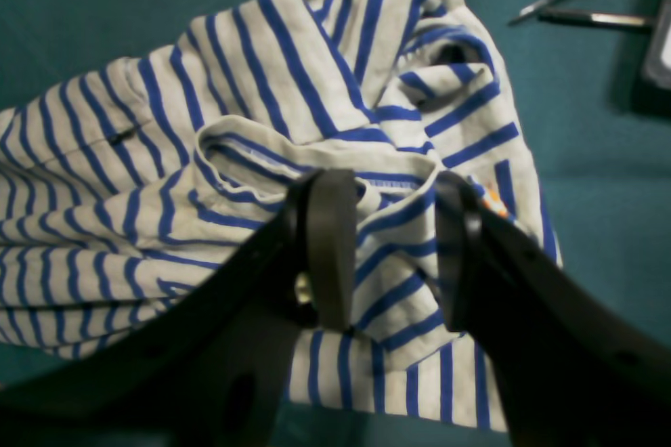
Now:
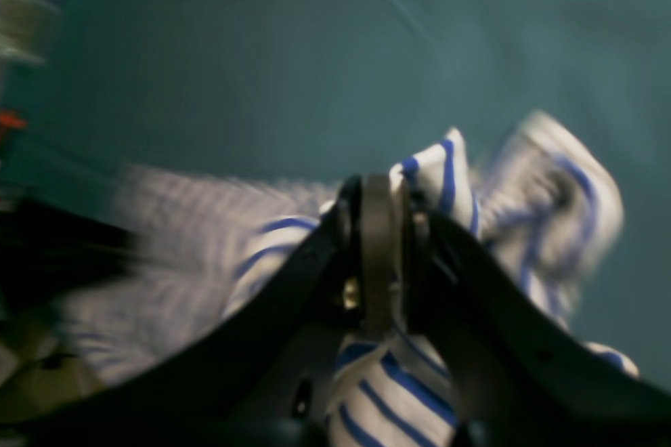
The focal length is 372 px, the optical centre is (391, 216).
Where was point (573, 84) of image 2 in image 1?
out of view
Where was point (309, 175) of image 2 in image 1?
[89, 70]
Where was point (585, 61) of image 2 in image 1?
out of view
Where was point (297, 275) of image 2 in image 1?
on the gripper
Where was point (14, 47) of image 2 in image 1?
out of view
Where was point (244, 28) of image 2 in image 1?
out of view
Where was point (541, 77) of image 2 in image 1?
out of view
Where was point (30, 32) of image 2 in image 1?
out of view
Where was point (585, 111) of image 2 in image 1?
out of view
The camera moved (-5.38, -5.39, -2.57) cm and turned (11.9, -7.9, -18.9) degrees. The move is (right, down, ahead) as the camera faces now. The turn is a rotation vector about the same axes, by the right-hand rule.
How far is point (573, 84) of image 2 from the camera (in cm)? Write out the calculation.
Match in image 1: out of view, so can't triangulate
Depth: about 22.9 cm
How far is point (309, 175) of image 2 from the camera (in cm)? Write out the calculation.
Match in image 1: (89, 70)
Lens distortion: small
Without the rotation = (89, 70) rotated by (-11.9, 7.9, 18.9) degrees = (224, 93)
Parallax in x = 224 - 309 = -85 px
Pixels from centre = 224 - 391 = -167 px
Depth = (focal length * move right - pixels from centre * move ahead) / parallax = (372 * (-5.38) - (-167) * (-2.57)) / (-85) = (-2001.36 - 429.19) / (-85) = -2430.55 / (-85) = 28.6 cm
